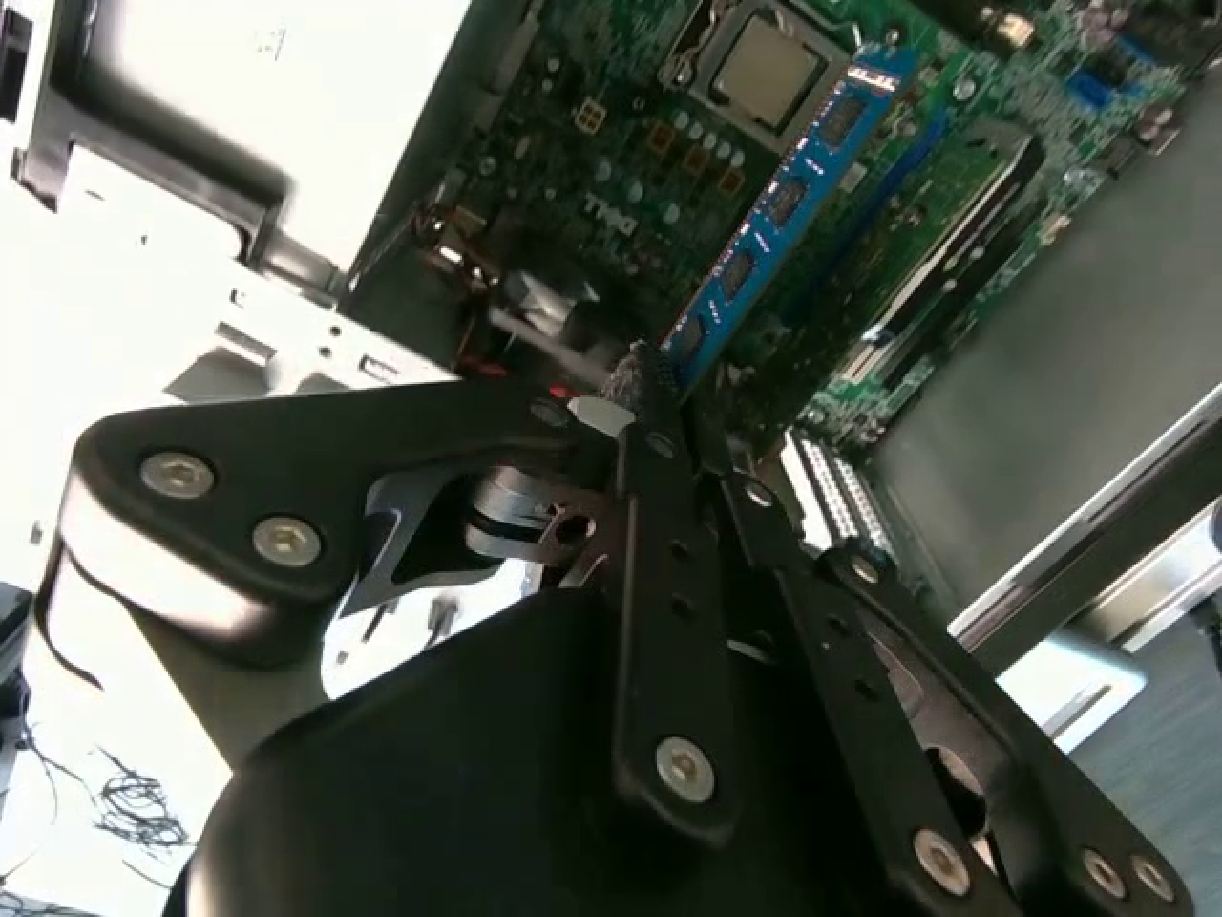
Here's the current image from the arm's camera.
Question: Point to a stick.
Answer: 774,213

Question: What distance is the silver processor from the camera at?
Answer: The depth is 12.1 inches.

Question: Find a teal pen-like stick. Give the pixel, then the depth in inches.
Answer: I can't tell, because I don't see any teal pen-like stick.

